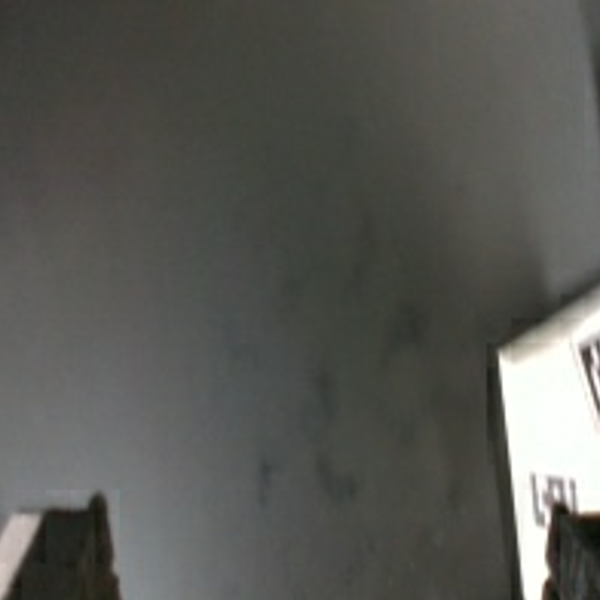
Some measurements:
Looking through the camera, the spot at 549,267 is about 0.239 meters away.
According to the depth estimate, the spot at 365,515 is 0.253 meters from the camera.
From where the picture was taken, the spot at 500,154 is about 0.226 meters away.
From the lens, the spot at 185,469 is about 0.237 meters away.
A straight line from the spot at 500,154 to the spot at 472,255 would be 0.029 meters long.
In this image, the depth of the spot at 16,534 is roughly 0.076 meters.
